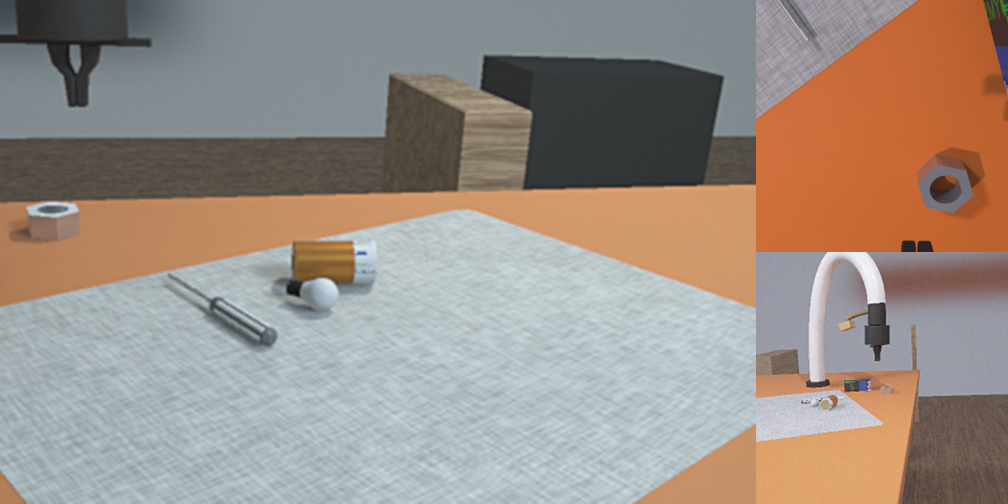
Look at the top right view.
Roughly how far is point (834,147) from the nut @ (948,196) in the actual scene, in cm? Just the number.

10.3

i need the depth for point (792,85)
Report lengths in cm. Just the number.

21.7

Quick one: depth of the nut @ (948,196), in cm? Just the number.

22.4

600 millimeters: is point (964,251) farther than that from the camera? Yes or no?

No

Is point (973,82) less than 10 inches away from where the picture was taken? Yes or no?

Yes

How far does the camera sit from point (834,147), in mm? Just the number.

230

